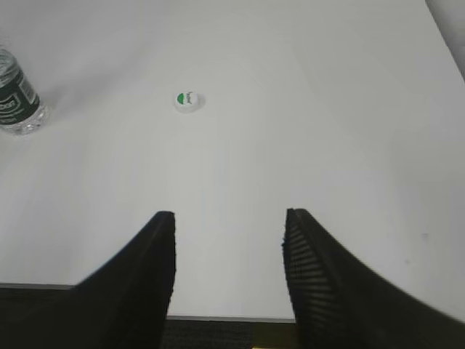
Camera view: the cap at pixel (187, 99) left or right of the gripper? Return JSON. Answer: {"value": "left"}
How far forward, along the gripper's axis, is the cap at pixel (187, 99) from the tips of the jaws? Answer in centimeters. Return JSON. Answer: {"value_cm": 35.5}
